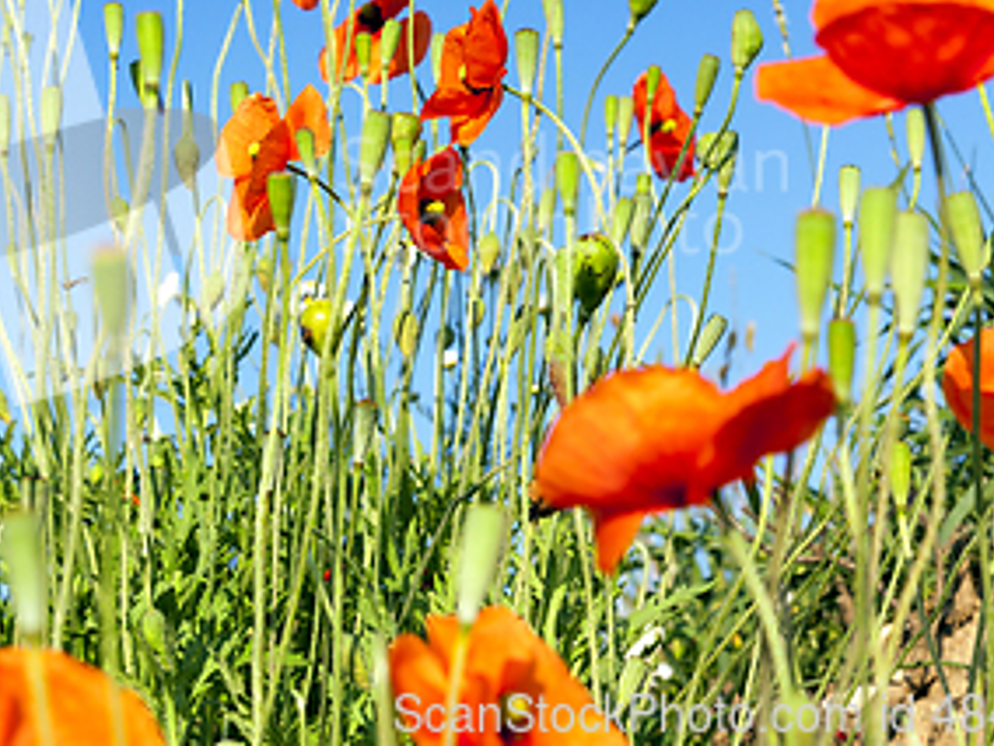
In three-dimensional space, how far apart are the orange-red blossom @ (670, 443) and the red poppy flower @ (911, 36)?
Close to 11 cm.
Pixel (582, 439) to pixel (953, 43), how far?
Straight line: 12 cm.
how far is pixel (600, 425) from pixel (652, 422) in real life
The distance is about 1 cm.
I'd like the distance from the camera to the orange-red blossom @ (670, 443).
It's about 37 cm away.
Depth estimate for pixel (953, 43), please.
Roughly 42 cm.
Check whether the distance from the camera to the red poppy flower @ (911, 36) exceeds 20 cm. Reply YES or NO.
YES
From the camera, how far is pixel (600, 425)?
I'd say 37 cm.
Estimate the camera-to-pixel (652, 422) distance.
The depth is 37 cm.
